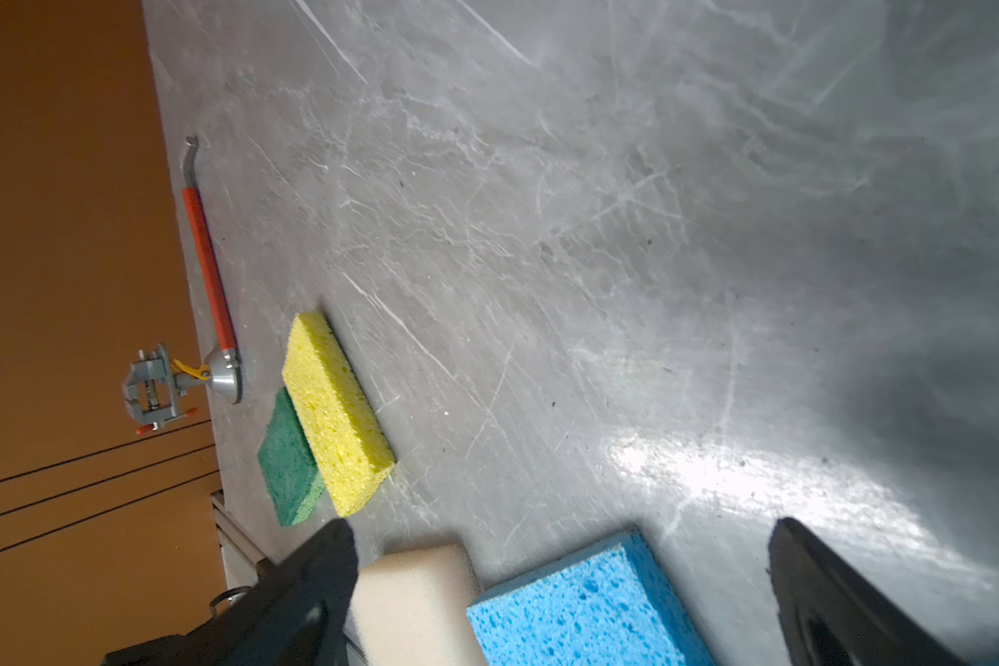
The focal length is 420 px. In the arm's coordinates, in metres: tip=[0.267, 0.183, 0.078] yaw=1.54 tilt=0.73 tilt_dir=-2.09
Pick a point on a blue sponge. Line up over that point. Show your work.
Blue sponge: at (592, 618)
Going straight down, the gripper lands at: (685, 433)
Error right in the picture ~ -0.029 m
Error up in the picture ~ -0.076 m
Picture right, in the arm's axes = (cos(yaw), sin(yaw)) = (cos(1.54), sin(1.54)) = (0.031, 1.000)
Picture up, in the arm's axes = (-sin(yaw), cos(yaw)) = (-1.000, 0.031)
Move = error right * picture right + error up * picture up = -0.029 * (0.031, 1.000) + (-0.076) * (-1.000, 0.031) = (0.075, -0.031) m
New position = tip + move = (0.267, 0.183) + (0.075, -0.031) = (0.342, 0.152) m
Length of the move = sqrt(0.075**2 + (-0.031)**2) = 0.081 m
Lined up to begin with (within 0.02 m)? 0.081 >= 0.02, so no
